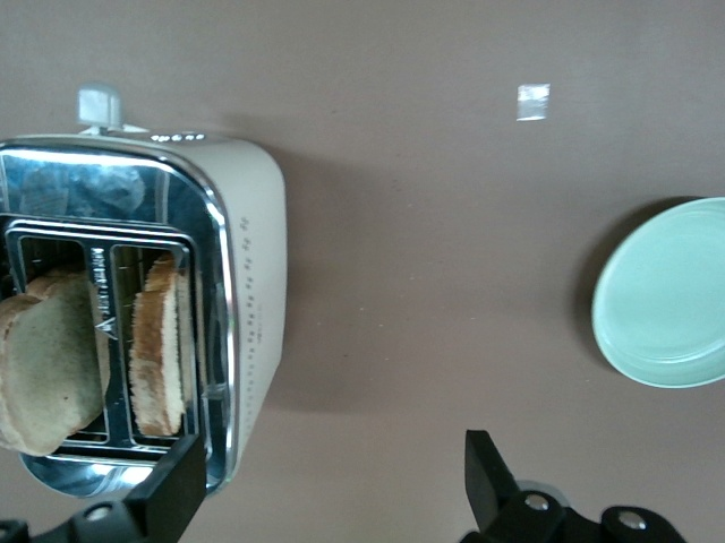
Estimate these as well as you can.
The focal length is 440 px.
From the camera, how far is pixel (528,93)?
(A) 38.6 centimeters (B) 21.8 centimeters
(A)
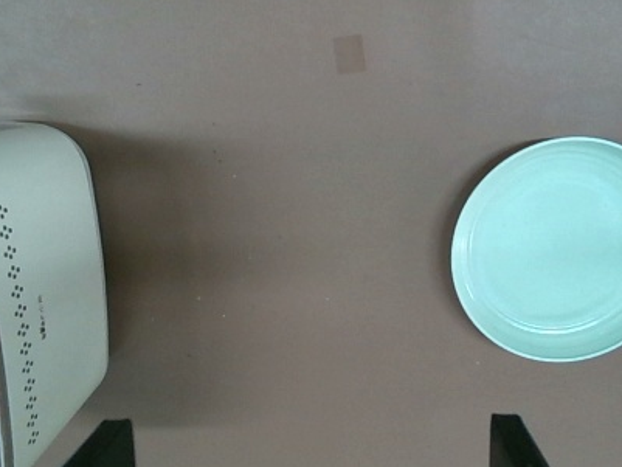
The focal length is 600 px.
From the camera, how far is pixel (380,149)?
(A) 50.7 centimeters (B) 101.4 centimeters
(A)
